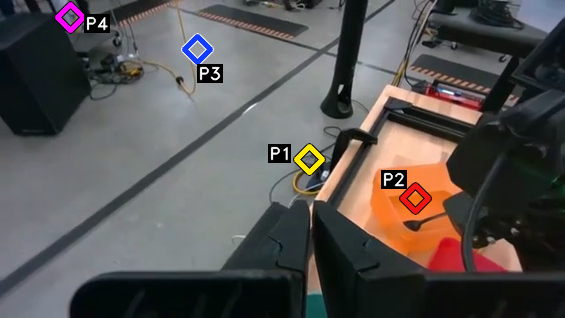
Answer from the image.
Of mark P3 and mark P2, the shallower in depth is mark P2.
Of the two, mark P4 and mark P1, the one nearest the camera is mark P1.
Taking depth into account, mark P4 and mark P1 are 264 cm apart.
